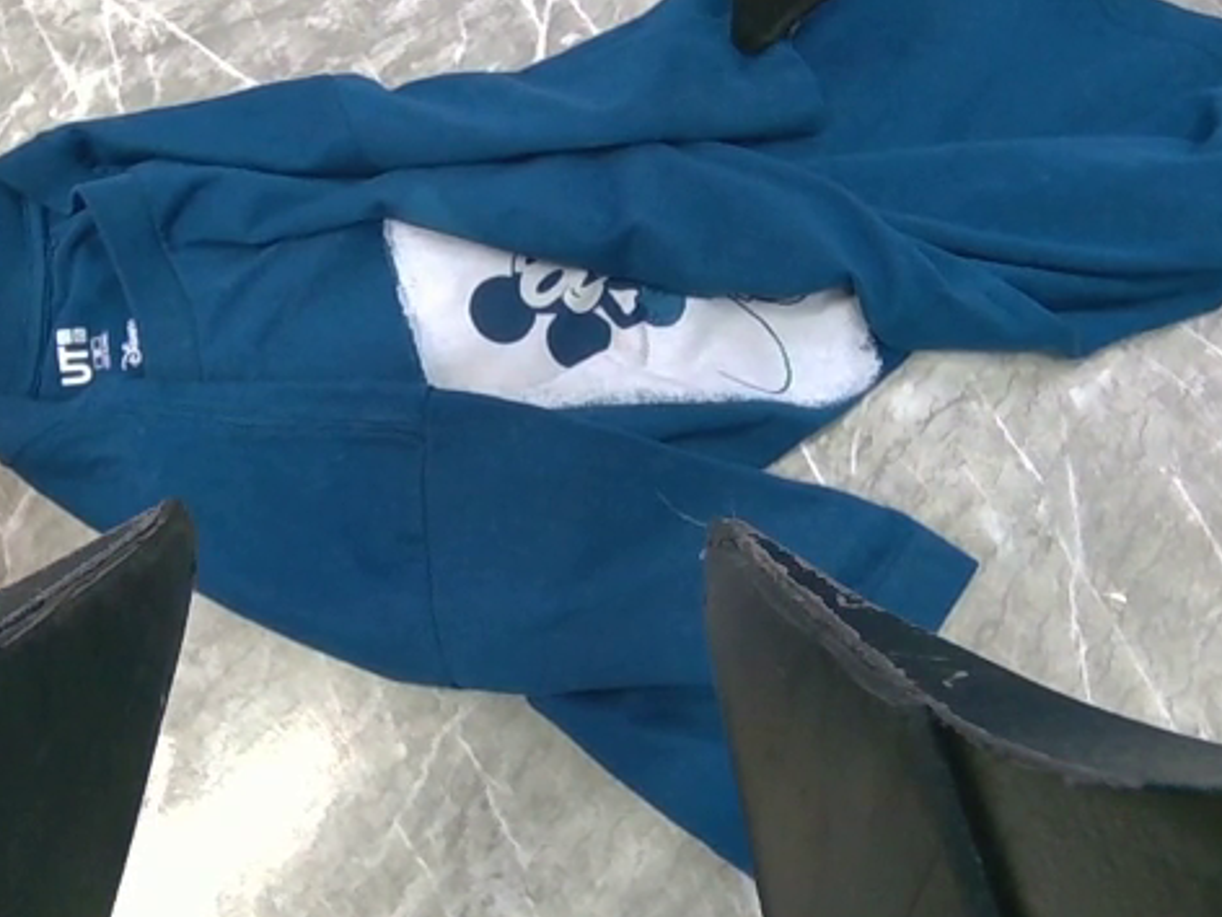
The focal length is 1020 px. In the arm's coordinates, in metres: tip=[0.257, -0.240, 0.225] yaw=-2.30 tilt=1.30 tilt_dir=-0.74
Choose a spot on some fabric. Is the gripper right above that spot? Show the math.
Fabric: pixel (451, 340)
Spot straight below the gripper: (456, 726)
Error right in the image ≈ -0.005 m
Error up in the image ≈ 0.142 m
Image right, in the arm's axes = (cos(yaw), sin(yaw)) = (cos(-2.30), sin(-2.30)) = (-0.666, -0.746)
Image up, in the arm's axes = (-sin(yaw), cos(yaw)) = (0.746, -0.666)
Move = error right × image right + error up × image up = -0.005 × (-0.666, -0.746) + 0.142 × (0.746, -0.666) = (0.109, -0.091) m
Target = tip + move = (0.257, -0.240) + (0.109, -0.091) = (0.366, -0.331) m
Length of the move = √(0.109² + (-0.091)²) = 0.142 m
Lined up (within 0.02 m)? 0.142 ≥ 0.02, so no
